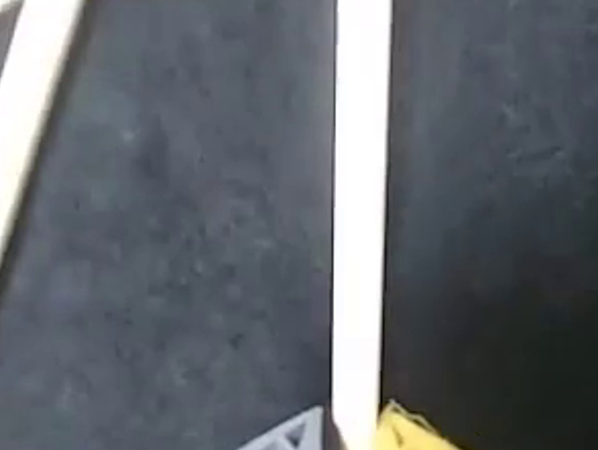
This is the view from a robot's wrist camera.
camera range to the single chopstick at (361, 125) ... 10.7 centimeters
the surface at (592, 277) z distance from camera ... 10.7 centimeters
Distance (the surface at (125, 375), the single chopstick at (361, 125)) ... 4.3 centimeters
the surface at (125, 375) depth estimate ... 11.8 centimeters
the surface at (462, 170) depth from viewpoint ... 10.5 centimeters
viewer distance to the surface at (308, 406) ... 11.7 centimeters
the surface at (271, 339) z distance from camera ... 11.4 centimeters
